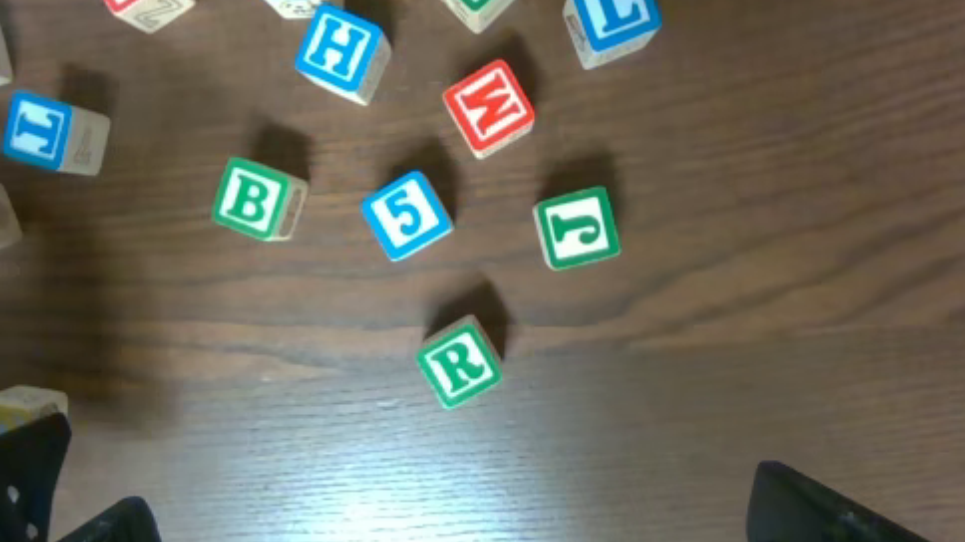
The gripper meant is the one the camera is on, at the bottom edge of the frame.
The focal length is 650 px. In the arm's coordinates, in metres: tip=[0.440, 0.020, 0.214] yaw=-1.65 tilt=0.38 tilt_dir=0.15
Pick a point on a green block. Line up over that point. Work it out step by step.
Green block: at (459, 359)
Where the gripper would land: (473, 353)
Error right in the picture ≈ -0.006 m
Error up in the picture ≈ -0.003 m
Picture right, in the arm's axes = (cos(yaw), sin(yaw)) = (cos(-1.65), sin(-1.65)) = (-0.079, -0.997)
Picture up, in the arm's axes = (-sin(yaw), cos(yaw)) = (0.997, -0.079)
Move = error right × picture right + error up × picture up = -0.006 × (-0.079, -0.997) + (-0.003) × (0.997, -0.079) = (-0.003, 0.006) m
New position = tip + move = (0.440, 0.020) + (-0.003, 0.006) = (0.437, 0.026) m
Distance to move = √((-0.003)² + 0.006²) = 0.007 m
Lined up to begin with (within 0.02 m)? 0.007 < 0.02, so yes
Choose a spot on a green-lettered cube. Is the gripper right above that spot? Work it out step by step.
Green-lettered cube: at (260, 204)
Where the gripper would land: (473, 353)
Error right in the picture ≈ -0.095 m
Error up in the picture ≈ 0.065 m
Picture right, in the arm's axes = (cos(yaw), sin(yaw)) = (cos(-1.65), sin(-1.65)) = (-0.079, -0.997)
Picture up, in the arm's axes = (-sin(yaw), cos(yaw)) = (0.997, -0.079)
Move = error right × picture right + error up × picture up = -0.095 × (-0.079, -0.997) + 0.065 × (0.997, -0.079) = (0.072, 0.090) m
New position = tip + move = (0.440, 0.020) + (0.072, 0.090) = (0.512, 0.110) m
Distance to move = √(0.072² + 0.090²) = 0.115 m
Lined up (within 0.02 m)? 0.115 ≥ 0.02, so no
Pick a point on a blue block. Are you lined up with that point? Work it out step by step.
Blue block: at (405, 212)
Where the gripper would land: (473, 353)
Error right in the picture ≈ -0.030 m
Error up in the picture ≈ 0.062 m
Picture right, in the arm's axes = (cos(yaw), sin(yaw)) = (cos(-1.65), sin(-1.65)) = (-0.079, -0.997)
Picture up, in the arm's axes = (-sin(yaw), cos(yaw)) = (0.997, -0.079)
Move = error right × picture right + error up × picture up = -0.030 × (-0.079, -0.997) + 0.062 × (0.997, -0.079) = (0.064, 0.025) m
New position = tip + move = (0.440, 0.020) + (0.064, 0.025) = (0.504, 0.045) m
Distance to move = √(0.064² + 0.025²) = 0.069 m
Lined up (within 0.02 m)? 0.069 ≥ 0.02, so no
